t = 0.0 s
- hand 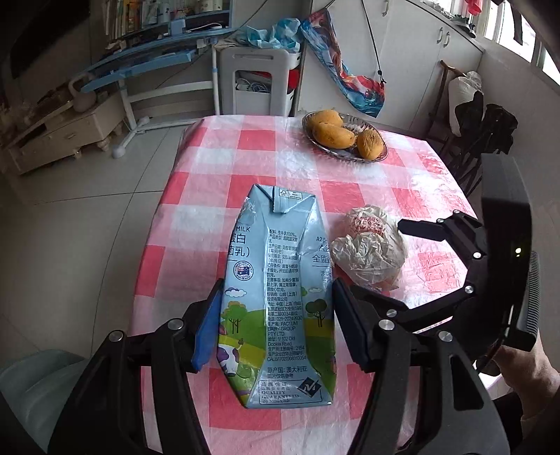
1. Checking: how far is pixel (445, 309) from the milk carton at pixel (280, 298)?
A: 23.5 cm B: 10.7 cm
B
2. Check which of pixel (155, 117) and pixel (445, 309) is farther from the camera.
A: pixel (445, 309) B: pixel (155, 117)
B
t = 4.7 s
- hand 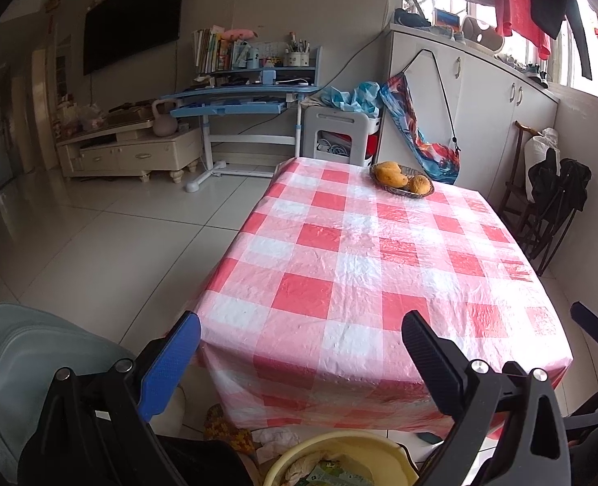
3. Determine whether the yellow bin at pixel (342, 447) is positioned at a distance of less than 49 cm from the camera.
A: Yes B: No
A
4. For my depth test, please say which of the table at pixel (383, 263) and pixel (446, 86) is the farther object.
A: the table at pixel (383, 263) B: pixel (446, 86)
B
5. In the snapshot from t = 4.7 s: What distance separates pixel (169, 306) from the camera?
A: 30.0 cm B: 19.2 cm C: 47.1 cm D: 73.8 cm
D
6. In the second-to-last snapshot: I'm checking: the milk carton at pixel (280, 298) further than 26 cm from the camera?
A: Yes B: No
B
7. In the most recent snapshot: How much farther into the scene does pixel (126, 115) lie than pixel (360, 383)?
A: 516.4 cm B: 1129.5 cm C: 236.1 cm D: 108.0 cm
D
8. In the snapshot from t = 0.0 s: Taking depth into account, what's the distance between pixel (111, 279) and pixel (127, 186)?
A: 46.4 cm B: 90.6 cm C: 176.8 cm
A
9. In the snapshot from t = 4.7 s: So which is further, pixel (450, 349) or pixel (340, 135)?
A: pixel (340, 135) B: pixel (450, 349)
A
